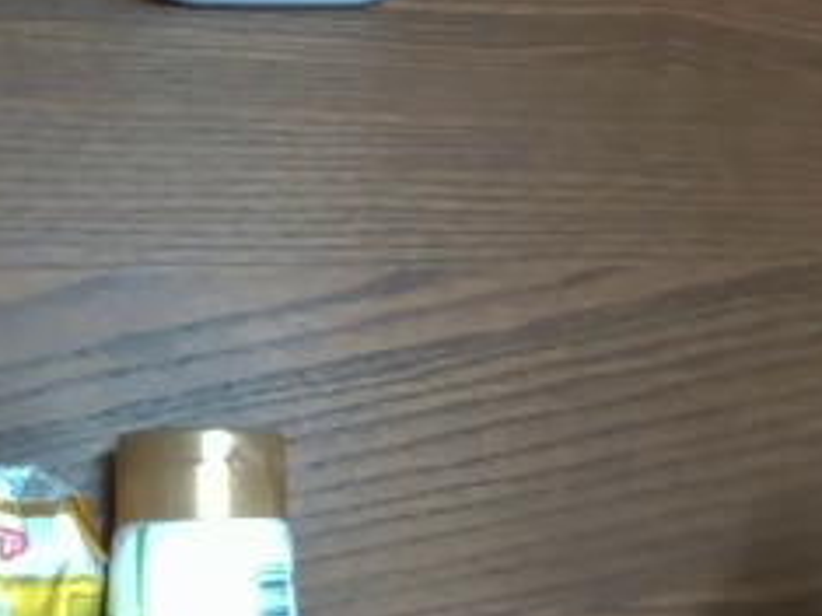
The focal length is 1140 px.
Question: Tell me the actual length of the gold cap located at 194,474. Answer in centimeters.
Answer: 4.6

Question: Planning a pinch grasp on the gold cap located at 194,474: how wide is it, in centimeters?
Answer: 2.4

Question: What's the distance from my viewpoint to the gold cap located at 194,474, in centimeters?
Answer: 30.5

